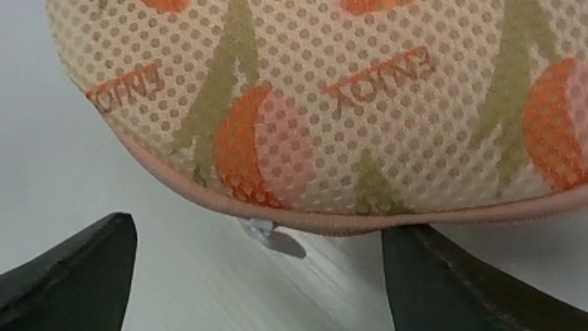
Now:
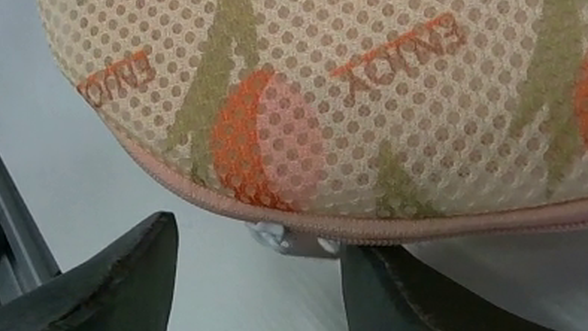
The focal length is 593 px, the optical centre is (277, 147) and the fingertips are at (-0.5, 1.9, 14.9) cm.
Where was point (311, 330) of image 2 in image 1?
out of view
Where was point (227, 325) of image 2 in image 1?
out of view
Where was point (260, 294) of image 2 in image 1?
[191, 310]
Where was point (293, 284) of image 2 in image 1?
[227, 302]
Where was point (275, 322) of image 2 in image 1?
out of view
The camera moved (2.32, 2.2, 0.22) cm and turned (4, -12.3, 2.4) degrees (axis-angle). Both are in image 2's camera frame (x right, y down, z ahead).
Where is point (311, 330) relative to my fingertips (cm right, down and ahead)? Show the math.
Match in image 1: out of view, so can't triangulate
Depth ≈ 18.8 cm
Right of the camera = (x − centre x) × depth ÷ focal length = (311 − 277) × 18.8 ÷ 593 = 1.1 cm
Down from the camera = (y − centre y) × depth ÷ focal length = (330 − 147) × 18.8 ÷ 593 = 5.8 cm
Offset = (right, down, depth) − fingertips = (1.1, 5.8, 18.8) − (-0.5, 1.9, 14.9) = (1.6, 3.9, 3.9) cm
Is that point where the fingertips would close? no
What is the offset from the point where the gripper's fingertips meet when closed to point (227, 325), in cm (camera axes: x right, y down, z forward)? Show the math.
Match in image 1: out of view, so can't triangulate
Depth ≈ 21.5 cm
Right of the camera = (x − centre x) × depth ÷ focal length = (227 − 277) × 21.5 ÷ 593 = -1.8 cm
Down from the camera = (y − centre y) × depth ÷ focal length = (325 − 147) × 21.5 ÷ 593 = 6.5 cm
Offset = (right, down, depth) − fingertips = (-1.8, 6.5, 21.5) − (-0.5, 1.9, 14.9) = (-1.3, 4.6, 6.6) cm
Is that point where the fingertips would close? no
